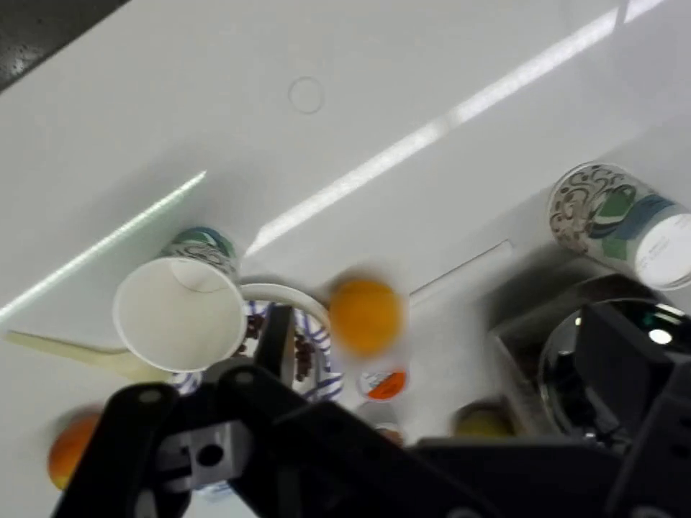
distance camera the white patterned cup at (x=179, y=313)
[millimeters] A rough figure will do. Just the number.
424

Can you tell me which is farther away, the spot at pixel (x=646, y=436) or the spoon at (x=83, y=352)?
spoon at (x=83, y=352)

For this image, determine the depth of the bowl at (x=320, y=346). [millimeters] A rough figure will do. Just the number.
503

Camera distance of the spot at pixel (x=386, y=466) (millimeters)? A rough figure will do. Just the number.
82

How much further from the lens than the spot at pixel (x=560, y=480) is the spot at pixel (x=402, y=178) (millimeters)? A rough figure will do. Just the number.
374

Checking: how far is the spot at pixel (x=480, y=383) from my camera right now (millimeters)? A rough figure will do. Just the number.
552

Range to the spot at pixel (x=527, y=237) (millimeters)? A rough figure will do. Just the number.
495

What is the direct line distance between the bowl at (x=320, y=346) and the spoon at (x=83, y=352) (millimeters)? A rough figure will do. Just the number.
222

